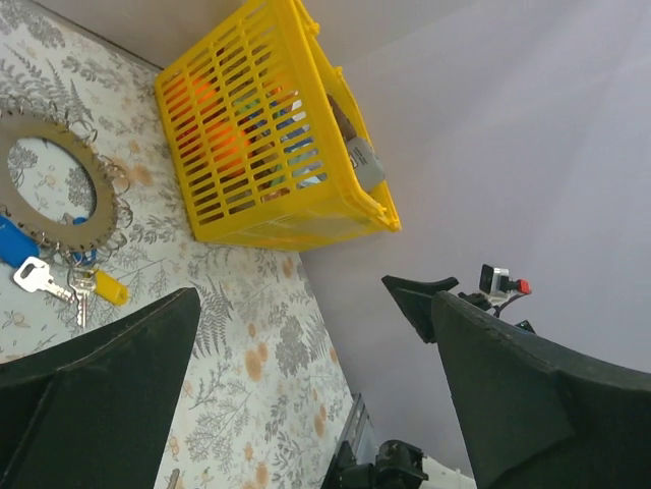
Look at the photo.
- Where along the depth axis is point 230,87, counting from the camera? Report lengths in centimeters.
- 51.4 centimeters
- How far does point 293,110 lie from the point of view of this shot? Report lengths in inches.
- 19.5 inches
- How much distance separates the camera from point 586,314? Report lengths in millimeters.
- 808 millimeters
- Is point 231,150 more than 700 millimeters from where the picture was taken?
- Nope
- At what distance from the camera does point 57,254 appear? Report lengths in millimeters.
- 342 millimeters
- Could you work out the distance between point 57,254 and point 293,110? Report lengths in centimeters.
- 30.4 centimeters
